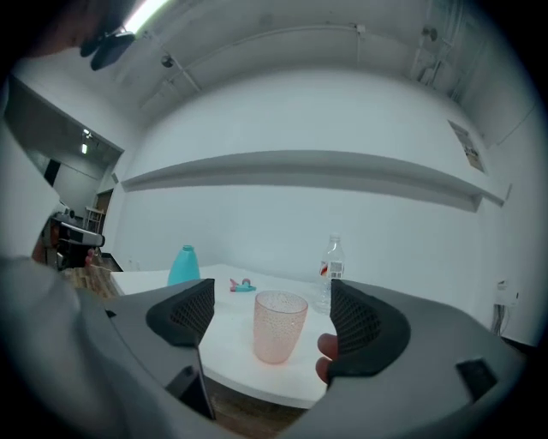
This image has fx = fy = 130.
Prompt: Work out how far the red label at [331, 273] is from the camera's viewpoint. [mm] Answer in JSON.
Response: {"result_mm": 310}

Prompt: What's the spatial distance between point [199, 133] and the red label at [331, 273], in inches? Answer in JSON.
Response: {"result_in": 57.5}

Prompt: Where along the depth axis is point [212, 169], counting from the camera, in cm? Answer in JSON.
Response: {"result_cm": 101.5}

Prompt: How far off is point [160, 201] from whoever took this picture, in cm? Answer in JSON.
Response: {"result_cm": 117.8}

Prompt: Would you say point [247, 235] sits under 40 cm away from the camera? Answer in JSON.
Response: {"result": false}

